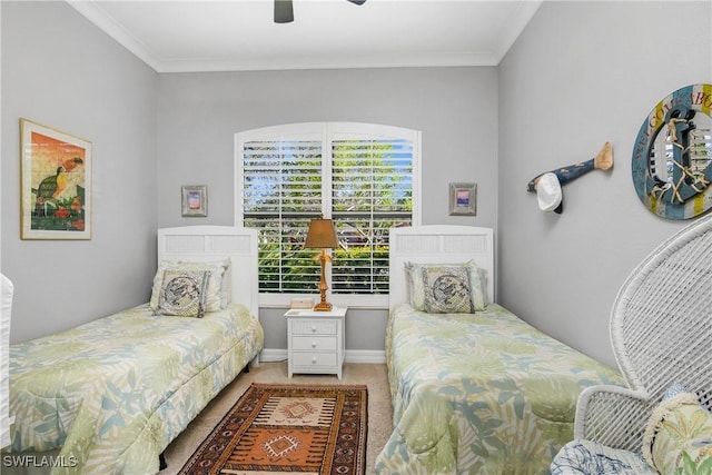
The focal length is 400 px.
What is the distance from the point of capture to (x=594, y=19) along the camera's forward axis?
6.72 ft

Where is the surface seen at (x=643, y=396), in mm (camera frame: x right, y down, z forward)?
(929, 514, 1291)

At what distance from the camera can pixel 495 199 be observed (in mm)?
3684

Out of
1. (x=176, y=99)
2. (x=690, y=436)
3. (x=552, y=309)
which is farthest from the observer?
(x=176, y=99)

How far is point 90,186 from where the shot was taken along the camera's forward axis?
2873 millimetres

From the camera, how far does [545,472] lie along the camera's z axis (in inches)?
62.0

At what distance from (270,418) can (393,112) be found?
2738mm

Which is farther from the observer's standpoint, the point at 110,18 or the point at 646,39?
the point at 110,18

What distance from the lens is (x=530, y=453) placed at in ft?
5.14

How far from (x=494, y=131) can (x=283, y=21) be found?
7.26 feet

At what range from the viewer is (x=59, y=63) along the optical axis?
2.59 meters

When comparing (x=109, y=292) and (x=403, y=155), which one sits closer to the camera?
(x=109, y=292)

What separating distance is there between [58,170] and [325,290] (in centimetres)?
211

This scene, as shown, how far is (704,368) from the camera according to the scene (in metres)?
1.19

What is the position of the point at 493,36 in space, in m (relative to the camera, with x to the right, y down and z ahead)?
(1.14, -1.67, 3.30)

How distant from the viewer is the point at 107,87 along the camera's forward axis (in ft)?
10.1

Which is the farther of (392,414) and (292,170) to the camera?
(292,170)

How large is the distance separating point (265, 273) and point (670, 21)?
3231mm

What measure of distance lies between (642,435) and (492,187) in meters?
2.66

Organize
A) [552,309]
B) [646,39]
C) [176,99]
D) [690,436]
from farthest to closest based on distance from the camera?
[176,99] → [552,309] → [646,39] → [690,436]

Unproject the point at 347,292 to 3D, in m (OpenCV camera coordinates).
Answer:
(-0.08, 0.51, 3.73)

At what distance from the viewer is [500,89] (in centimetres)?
360

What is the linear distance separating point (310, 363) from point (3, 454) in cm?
197
